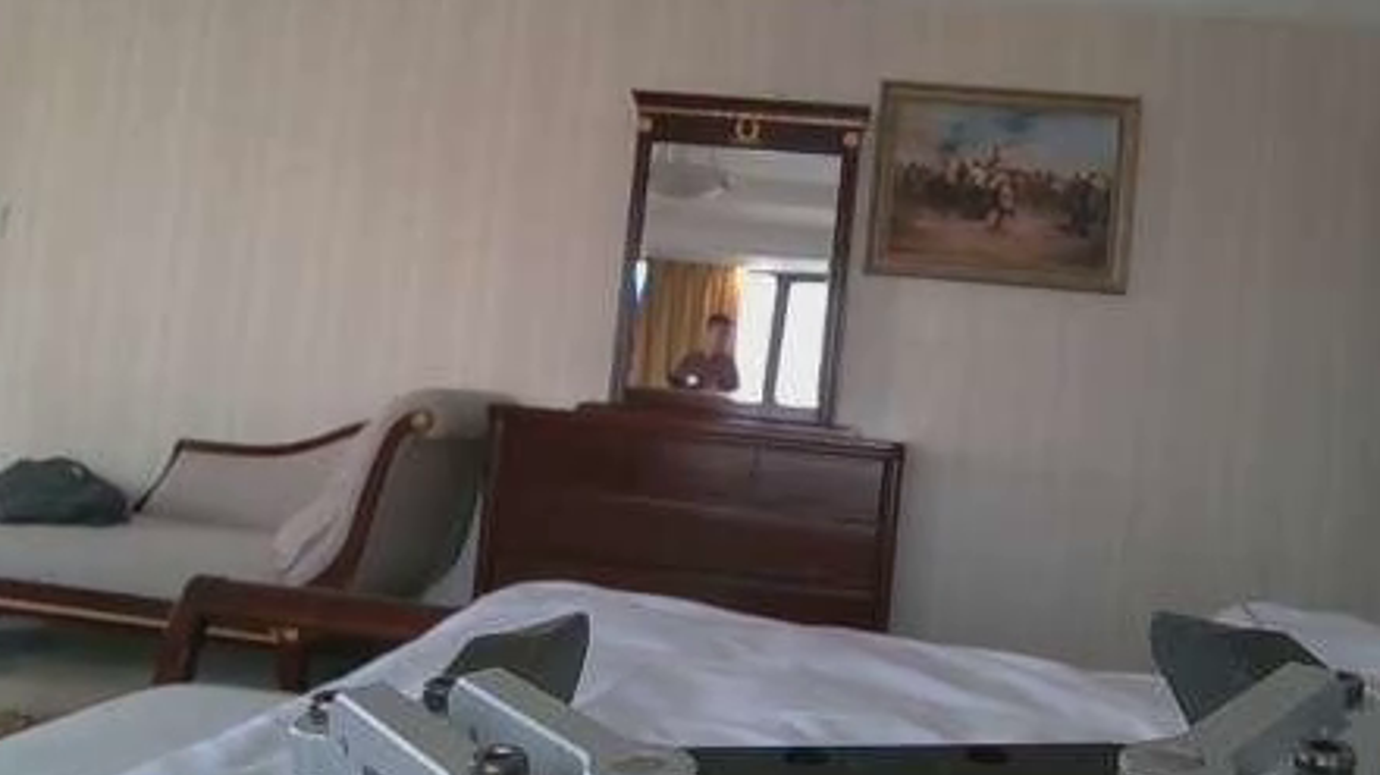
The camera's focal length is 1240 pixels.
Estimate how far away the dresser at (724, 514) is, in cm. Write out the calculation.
Real size: about 112.1 cm
Edges: (487, 492), (896, 531)
Size in the image = sqrt((896 - 487)^2 + (531 - 492)^2) = 411 px
Depth = focal length * real size / size in the image = 1240 * 112.1 / 411 = 338.2 cm
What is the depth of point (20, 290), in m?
4.00
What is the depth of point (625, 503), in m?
3.35
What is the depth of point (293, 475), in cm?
380.3
